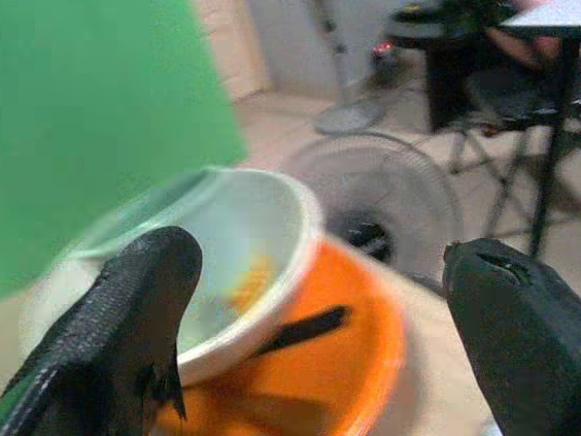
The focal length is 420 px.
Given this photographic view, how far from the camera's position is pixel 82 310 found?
0.206 feet

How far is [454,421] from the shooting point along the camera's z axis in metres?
0.187

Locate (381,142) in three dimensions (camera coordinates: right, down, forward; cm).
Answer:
(17.8, -14.8, 83.0)

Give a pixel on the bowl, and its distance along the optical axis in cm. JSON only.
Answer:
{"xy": [232, 246], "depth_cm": 21.8}

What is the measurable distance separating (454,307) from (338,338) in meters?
0.143

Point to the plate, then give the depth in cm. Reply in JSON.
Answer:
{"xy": [349, 388], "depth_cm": 20.1}

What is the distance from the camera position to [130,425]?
0.216 ft

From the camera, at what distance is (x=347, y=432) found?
7.14 inches

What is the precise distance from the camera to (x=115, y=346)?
0.060 m

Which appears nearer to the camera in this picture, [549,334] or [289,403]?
[549,334]

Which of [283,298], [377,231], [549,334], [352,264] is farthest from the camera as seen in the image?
[377,231]

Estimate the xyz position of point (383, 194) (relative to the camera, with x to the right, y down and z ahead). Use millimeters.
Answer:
(183, -46, 834)

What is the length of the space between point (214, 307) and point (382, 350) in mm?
85

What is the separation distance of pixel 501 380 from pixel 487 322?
0.035 ft

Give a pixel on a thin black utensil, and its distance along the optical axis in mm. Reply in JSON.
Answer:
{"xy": [303, 330], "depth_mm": 241}

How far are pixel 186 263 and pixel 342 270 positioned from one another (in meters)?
0.181

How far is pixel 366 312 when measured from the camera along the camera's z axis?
9.15 inches

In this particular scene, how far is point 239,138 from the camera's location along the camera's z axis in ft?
1.473

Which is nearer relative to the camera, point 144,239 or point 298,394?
point 144,239

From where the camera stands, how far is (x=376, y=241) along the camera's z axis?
810 mm
